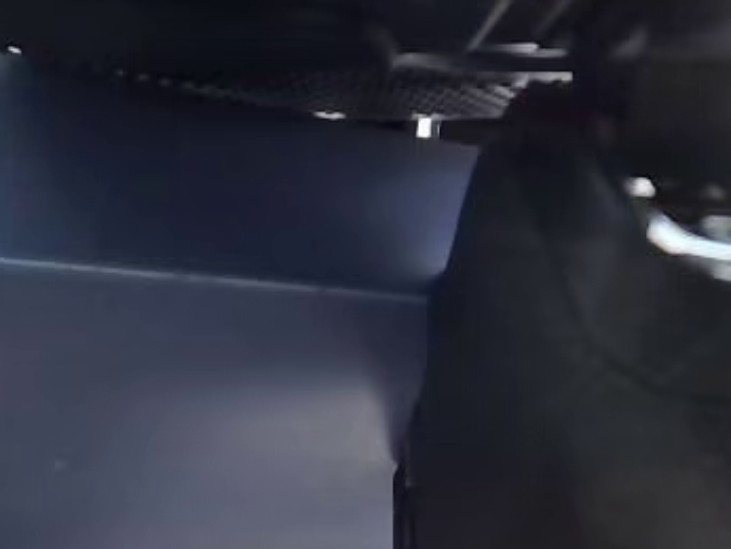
As far as I can tell, pixel (434, 106) is 0.064 metres from the camera.
From where the picture was taken, pixel (45, 408) is about 0.069 metres away.
The picture puts pixel (317, 463) at a depth of 0.075 metres.
